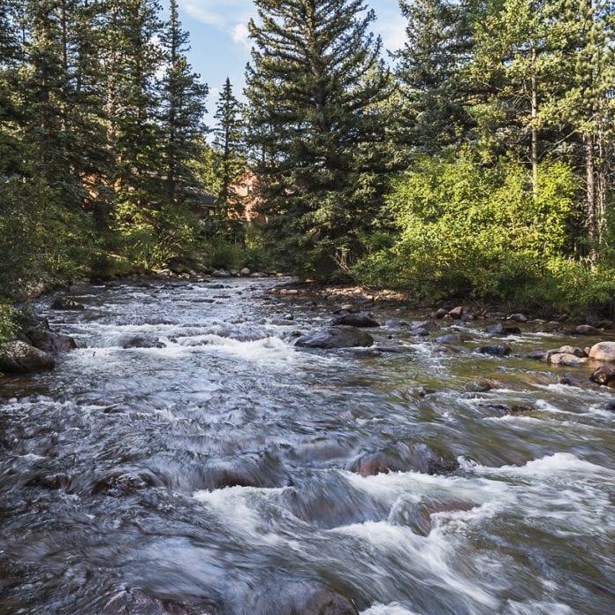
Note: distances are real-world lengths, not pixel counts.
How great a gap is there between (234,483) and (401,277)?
13.4m

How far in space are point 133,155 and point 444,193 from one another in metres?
22.2

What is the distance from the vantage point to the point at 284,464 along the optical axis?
495cm

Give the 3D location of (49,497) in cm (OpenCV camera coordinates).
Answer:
(-214, 158, 401)

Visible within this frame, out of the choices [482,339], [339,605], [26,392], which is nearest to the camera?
[339,605]

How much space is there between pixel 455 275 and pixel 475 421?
10.0 metres

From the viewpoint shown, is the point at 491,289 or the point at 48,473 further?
the point at 491,289

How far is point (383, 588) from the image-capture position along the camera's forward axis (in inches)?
126

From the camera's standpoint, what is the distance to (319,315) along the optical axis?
15.1 metres

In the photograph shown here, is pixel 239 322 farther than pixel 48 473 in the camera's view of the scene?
Yes

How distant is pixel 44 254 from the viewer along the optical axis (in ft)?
33.1

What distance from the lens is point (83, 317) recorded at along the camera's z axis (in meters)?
13.4

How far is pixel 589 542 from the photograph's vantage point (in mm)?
3709

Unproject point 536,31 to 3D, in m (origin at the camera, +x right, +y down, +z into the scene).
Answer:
(6.92, -8.34, 15.03)

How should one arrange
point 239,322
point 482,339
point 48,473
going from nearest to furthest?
1. point 48,473
2. point 482,339
3. point 239,322

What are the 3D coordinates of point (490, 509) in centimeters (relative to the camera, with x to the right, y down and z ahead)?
(154, 170, 415)

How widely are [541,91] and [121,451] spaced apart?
17095 mm

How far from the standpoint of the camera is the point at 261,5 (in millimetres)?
23591

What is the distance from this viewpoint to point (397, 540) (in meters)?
3.79

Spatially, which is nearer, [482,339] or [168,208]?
[482,339]

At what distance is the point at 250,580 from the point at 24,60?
76.9ft

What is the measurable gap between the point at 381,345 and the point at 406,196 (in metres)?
9.04

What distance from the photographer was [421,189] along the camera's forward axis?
1724 cm
